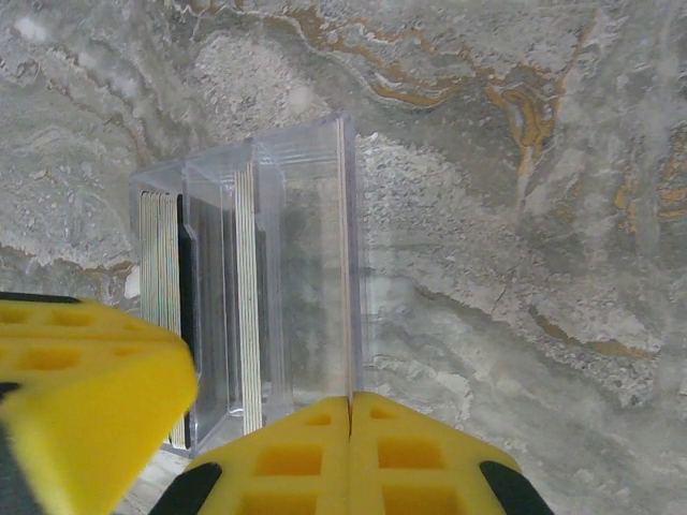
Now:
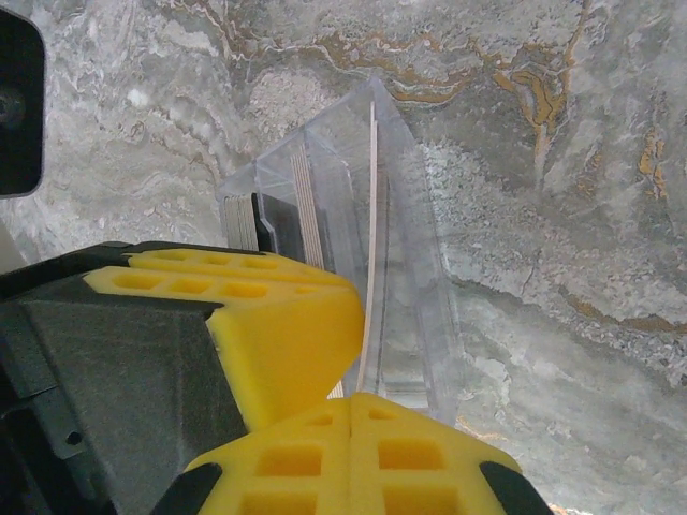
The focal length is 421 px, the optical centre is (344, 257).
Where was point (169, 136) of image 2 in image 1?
[75, 86]
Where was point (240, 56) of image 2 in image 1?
[187, 8]
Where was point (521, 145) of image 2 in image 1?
[505, 163]
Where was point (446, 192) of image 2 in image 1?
[422, 200]
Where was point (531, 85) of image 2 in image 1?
[522, 105]
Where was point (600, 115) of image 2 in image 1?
[584, 146]
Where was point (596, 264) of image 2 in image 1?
[566, 288]
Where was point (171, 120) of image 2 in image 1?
[80, 67]
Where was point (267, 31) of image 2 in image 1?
out of view
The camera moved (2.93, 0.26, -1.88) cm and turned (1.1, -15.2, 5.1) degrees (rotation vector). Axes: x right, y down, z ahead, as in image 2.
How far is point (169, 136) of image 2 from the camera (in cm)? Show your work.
Same point in image 1: (75, 86)
Lens distortion: small
With the camera's turn undone = (75, 86) rotated by (-1.1, 15.2, -5.1) degrees = (202, 132)
Disparity in x = 202 - 169 = 33 px
Pixels from centre = 202 - 344 = -142 px
Depth = (focal length × move right - pixels from centre × move ahead) / disparity = (421 × 2.93 - (-142) × (-1.88)) / 33 = (1233.53 - 266.96) / 33 = 966.57 / 33 = 29.3 cm
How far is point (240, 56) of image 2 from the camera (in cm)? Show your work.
Same point in image 1: (187, 8)
Lens distortion: small
With the camera's turn undone = (187, 8) rotated by (-1.1, 15.2, -5.1) degrees = (287, 43)
Disparity in x = 287 - 240 = 47 px
Pixels from centre = 287 - 344 = -57 px
Depth = (focal length × move right - pixels from centre × move ahead) / disparity = (421 × 2.93 - (-57) × (-1.88)) / 47 = (1233.53 - 107.16) / 47 = 1126.37 / 47 = 24.0 cm
